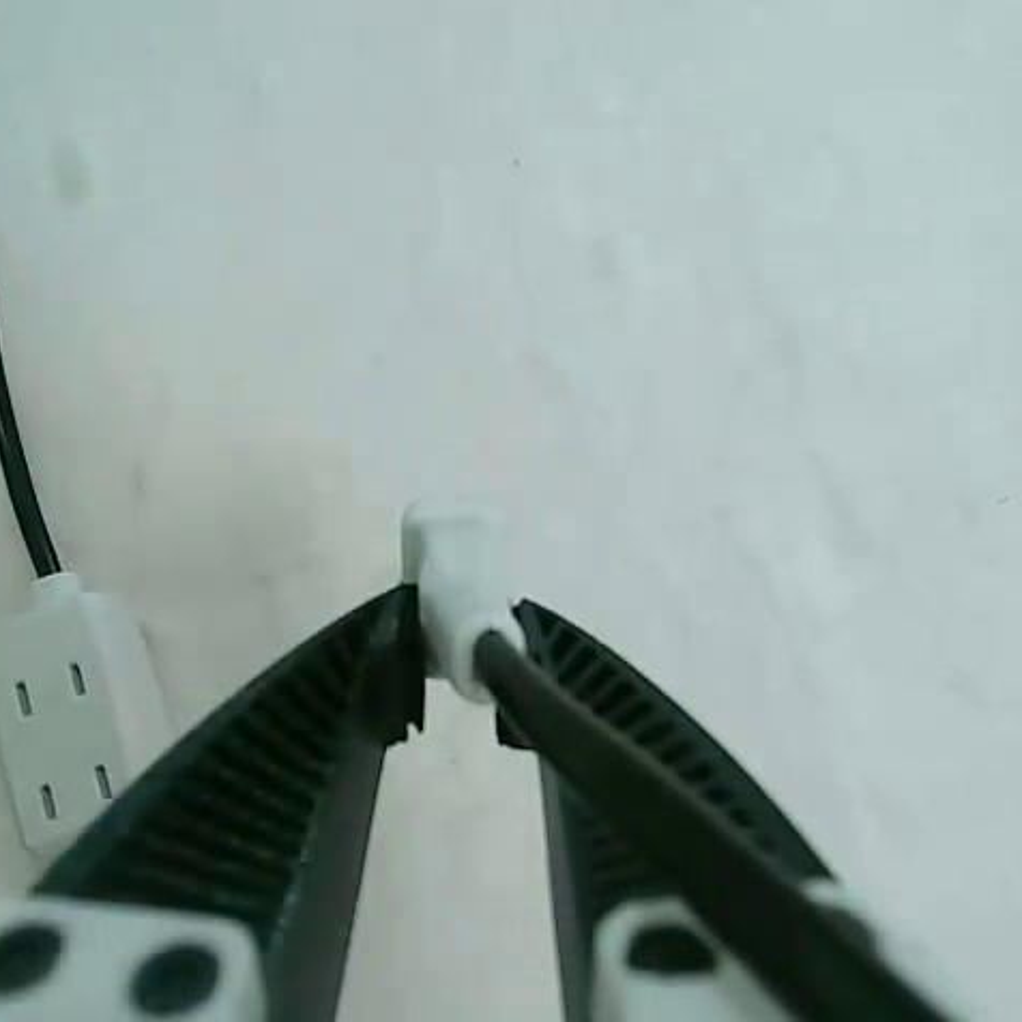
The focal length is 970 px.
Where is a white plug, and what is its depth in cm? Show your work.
Location: (449, 555)
Edge pixels: (420, 610), (508, 593)
Apparent size = √((508 − 420)² + (610 − 593)²) = 90 px
Physical size ≈ 1.2 cm
Distance from the camera = focal length × physical size ÷ apparent size = 970 × 1.2 ÷ 90 = 12.9 cm
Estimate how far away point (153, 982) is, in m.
0.07
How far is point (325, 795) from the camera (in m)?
0.10
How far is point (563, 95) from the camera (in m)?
0.23
